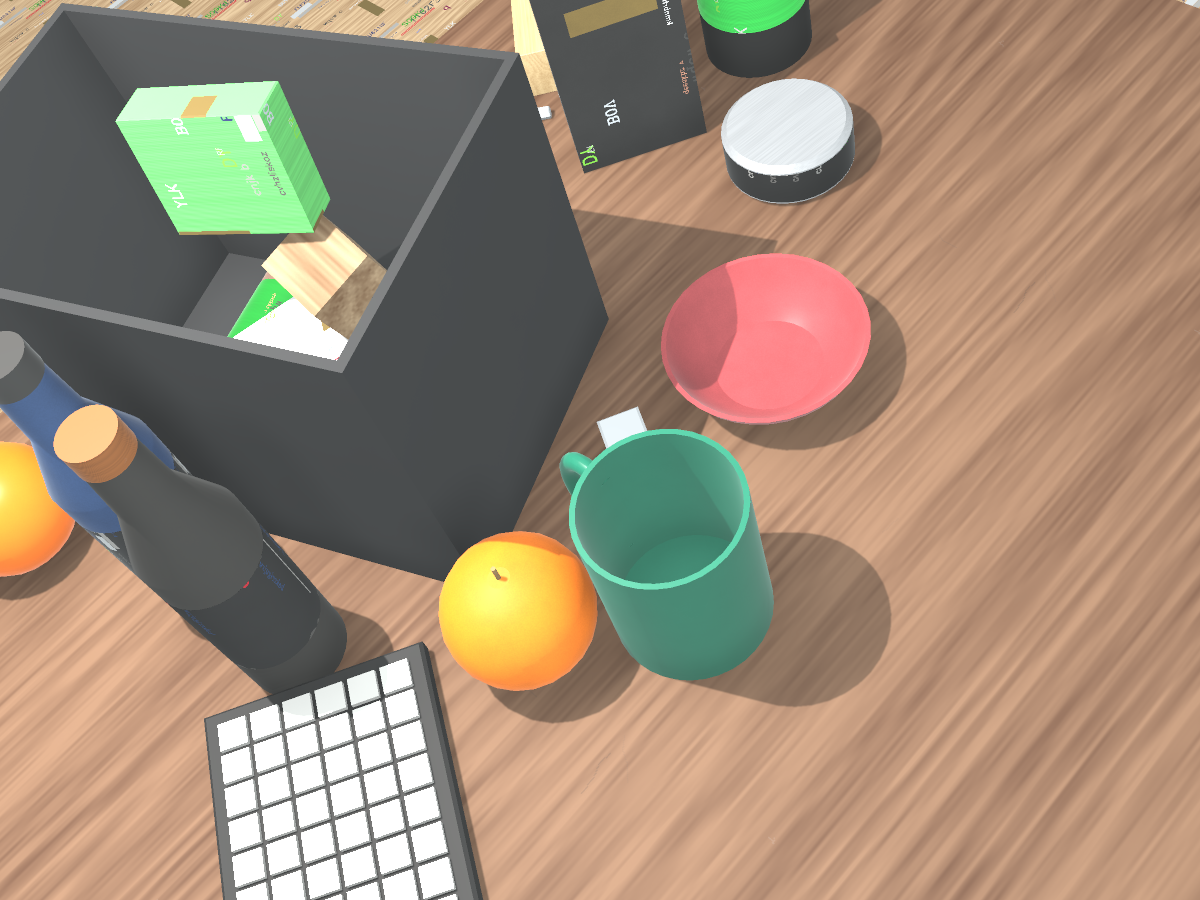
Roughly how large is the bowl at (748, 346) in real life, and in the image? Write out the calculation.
Real size ≈ 12.0 cm
Edge pixels: (674, 384), (858, 292)
Apparent size = √((858 - 674)² + (384 - 292)²) = 206 px
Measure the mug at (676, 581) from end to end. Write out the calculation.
Real size ≈ 13.5 cm
Edge pixels: (640, 433), (701, 678)
Apparent size = √((701 - 640)² + (678 - 433)²) = 252 px
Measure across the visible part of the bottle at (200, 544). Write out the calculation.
Real size ≈ 5.8 cm
Edge pixels: (154, 591), (241, 504)
Apparent size = √((241 - 154)² + (591 - 504)²) = 123 px
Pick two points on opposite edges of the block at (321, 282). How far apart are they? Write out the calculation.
Real size ≈ 4.4 cm
Edge pixels: (302, 304), (356, 243)
Apparent size = √((356 - 302)² + (304 - 243)²) = 81 px
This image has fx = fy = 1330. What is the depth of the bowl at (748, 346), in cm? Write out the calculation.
Depth = focal length × real size / apparent size = 1330 × 12.0 / 206 = 77.5 cm
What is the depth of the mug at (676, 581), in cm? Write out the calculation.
Depth = focal length × real size / apparent size = 1330 × 13.5 / 252 = 71.2 cm
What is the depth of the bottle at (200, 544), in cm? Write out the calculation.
Depth = focal length × real size / apparent size = 1330 × 5.8 / 123 = 62.7 cm
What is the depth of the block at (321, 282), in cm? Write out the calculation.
Depth = focal length × real size / apparent size = 1330 × 4.4 / 81 = 72.2 cm
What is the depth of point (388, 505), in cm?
69.4
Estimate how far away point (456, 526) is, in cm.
70.8
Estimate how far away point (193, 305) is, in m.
0.923
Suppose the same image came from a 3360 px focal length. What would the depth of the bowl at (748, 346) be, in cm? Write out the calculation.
Depth = focal length × real size / apparent size = 3360 × 12.0 / 206 = 195.7 cm
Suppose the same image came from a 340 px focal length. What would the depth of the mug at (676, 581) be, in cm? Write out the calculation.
Depth = focal length × real size / apparent size = 340 × 13.5 / 252 = 18.2 cm
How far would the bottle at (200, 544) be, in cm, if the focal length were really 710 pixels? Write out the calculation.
Depth = focal length × real size / apparent size = 710 × 5.8 / 123 = 33.5 cm
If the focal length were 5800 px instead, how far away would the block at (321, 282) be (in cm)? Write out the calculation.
Depth = focal length × real size / apparent size = 5800 × 4.4 / 81 = 315.1 cm
